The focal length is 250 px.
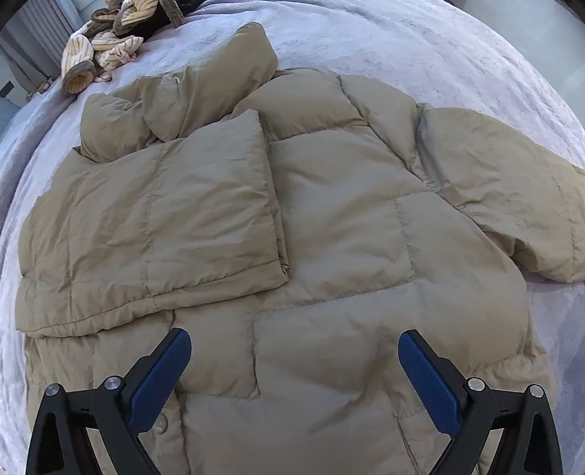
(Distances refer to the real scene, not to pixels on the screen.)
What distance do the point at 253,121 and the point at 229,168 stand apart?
4.4 centimetres

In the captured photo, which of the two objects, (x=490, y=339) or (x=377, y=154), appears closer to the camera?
(x=490, y=339)

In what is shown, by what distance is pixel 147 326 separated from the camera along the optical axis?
5.82 inches

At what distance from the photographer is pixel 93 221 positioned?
0.531ft

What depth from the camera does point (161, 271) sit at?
14.9 centimetres

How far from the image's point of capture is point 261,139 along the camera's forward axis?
0.166 metres

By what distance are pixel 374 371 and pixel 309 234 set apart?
0.298 feet

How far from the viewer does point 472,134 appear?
163mm

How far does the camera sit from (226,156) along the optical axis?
0.163 meters

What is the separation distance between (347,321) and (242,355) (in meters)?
0.064

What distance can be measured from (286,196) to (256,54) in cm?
14.7

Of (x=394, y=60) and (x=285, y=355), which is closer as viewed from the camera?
(x=285, y=355)

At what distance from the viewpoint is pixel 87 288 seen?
0.148m

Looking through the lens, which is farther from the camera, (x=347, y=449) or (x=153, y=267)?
(x=153, y=267)

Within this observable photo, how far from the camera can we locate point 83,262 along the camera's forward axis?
6.14 inches

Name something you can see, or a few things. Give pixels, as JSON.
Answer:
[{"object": "bed", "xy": [432, 44]}]

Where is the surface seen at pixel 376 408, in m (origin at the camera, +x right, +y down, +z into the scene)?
(0.047, 0.094, 0.109)

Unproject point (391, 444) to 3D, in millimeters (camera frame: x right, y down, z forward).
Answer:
(56, 116, 96)
